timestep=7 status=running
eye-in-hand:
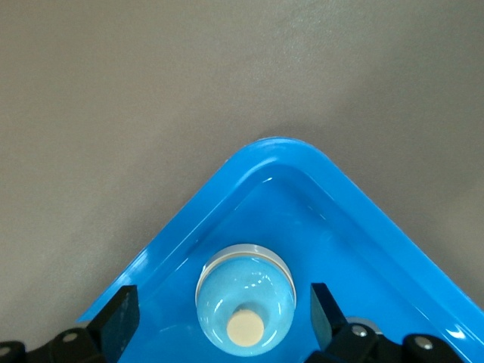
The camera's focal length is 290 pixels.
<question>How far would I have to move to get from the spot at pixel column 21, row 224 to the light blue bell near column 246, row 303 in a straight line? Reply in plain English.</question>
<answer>A string stretched from the spot at pixel column 21, row 224 to the light blue bell near column 246, row 303 would measure 16.1 cm.</answer>
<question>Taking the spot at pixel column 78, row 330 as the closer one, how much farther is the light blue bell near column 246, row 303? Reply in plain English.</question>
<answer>Behind the spot at pixel column 78, row 330, at a greater camera distance, sits the light blue bell near column 246, row 303, by 5.0 cm.</answer>
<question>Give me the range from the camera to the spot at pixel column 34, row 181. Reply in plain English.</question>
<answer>From the viewpoint of this photo, the spot at pixel column 34, row 181 is 19.2 cm away.</answer>
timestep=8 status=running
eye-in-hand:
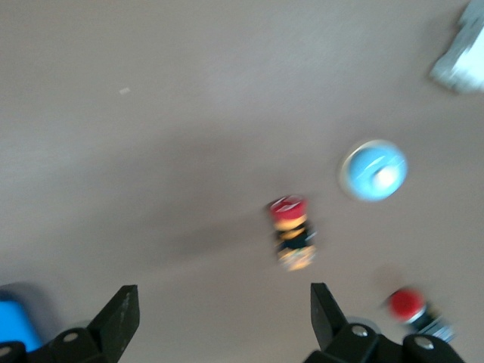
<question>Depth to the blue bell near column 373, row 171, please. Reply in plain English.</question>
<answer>The distance between the lens and the blue bell near column 373, row 171 is 29.7 cm.</answer>
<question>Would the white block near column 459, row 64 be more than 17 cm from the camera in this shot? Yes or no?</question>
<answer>Yes.</answer>
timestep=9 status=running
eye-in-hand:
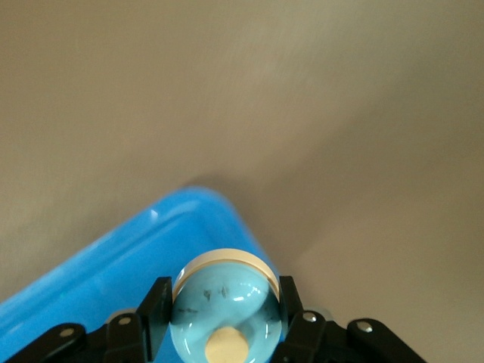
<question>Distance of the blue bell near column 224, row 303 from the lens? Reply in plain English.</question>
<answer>The blue bell near column 224, row 303 sits 13.3 cm from the camera.</answer>
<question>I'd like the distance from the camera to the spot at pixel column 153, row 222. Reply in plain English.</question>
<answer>The camera's distance to the spot at pixel column 153, row 222 comes out to 20.7 cm.</answer>
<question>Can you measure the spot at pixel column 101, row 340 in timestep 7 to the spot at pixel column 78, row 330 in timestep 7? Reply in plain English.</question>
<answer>Measured point to point, the spot at pixel column 101, row 340 in timestep 7 and the spot at pixel column 78, row 330 in timestep 7 are 1.0 cm apart.</answer>
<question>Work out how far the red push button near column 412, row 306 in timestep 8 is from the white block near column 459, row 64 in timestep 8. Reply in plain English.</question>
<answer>The distance from the red push button near column 412, row 306 in timestep 8 to the white block near column 459, row 64 in timestep 8 is 26.8 cm.</answer>
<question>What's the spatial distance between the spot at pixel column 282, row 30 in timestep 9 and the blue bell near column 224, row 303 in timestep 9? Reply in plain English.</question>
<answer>In the real scene, the spot at pixel column 282, row 30 in timestep 9 and the blue bell near column 224, row 303 in timestep 9 are separated by 21.0 cm, point to point.</answer>
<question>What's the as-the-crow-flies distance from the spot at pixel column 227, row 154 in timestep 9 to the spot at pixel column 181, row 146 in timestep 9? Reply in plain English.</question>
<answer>The actual distance between the spot at pixel column 227, row 154 in timestep 9 and the spot at pixel column 181, row 146 in timestep 9 is close to 3.7 cm.</answer>
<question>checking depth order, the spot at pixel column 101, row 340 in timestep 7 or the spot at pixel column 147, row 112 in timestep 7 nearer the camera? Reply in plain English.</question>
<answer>Comparing the spot at pixel column 101, row 340 in timestep 7 with the spot at pixel column 147, row 112 in timestep 7, the nearer to the camera is the spot at pixel column 101, row 340 in timestep 7.</answer>
